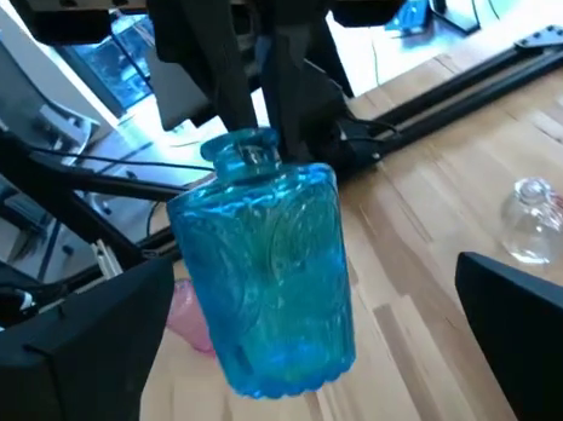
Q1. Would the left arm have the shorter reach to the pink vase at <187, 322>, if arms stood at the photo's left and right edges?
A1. yes

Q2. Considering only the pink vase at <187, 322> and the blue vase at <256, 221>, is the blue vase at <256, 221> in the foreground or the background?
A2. the foreground

